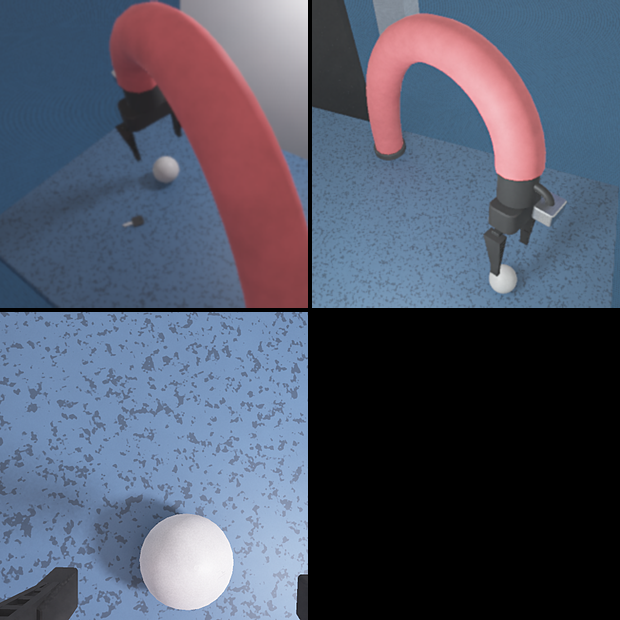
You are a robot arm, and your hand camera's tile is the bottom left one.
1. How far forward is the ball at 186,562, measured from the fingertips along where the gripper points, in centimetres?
about 5.0 cm
